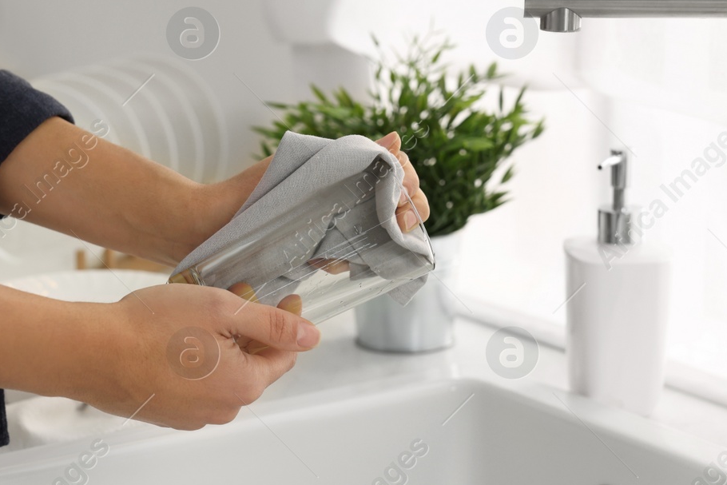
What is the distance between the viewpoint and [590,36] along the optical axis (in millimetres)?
1103

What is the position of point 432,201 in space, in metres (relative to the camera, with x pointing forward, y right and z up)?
(1.07, 0.06, 0.04)

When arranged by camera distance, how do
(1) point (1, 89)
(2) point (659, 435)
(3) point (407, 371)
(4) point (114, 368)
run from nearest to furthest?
1. (4) point (114, 368)
2. (1) point (1, 89)
3. (2) point (659, 435)
4. (3) point (407, 371)

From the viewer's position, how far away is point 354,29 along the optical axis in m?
1.39

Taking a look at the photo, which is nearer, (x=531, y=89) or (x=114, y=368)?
(x=114, y=368)

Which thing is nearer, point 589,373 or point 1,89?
point 1,89

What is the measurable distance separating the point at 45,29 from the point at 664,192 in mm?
751

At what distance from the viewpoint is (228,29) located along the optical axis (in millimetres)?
1425

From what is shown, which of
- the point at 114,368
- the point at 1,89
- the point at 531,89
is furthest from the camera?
the point at 531,89

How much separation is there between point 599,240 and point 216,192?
0.36 m

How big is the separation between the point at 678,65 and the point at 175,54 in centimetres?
65

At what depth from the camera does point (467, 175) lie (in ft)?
3.53

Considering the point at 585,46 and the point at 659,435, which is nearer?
the point at 659,435

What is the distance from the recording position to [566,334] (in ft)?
3.21

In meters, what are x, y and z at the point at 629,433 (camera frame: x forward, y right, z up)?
(0.87, 0.20, -0.14)

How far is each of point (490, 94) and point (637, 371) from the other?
0.51 meters

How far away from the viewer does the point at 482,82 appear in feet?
4.13

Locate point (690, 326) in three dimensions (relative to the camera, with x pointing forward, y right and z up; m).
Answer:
(1.10, 0.31, -0.08)

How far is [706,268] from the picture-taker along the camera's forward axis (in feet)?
3.52

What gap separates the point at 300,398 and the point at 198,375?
43 cm

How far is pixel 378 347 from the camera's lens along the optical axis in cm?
110

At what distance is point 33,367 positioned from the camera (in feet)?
1.61

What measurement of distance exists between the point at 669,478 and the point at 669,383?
22cm
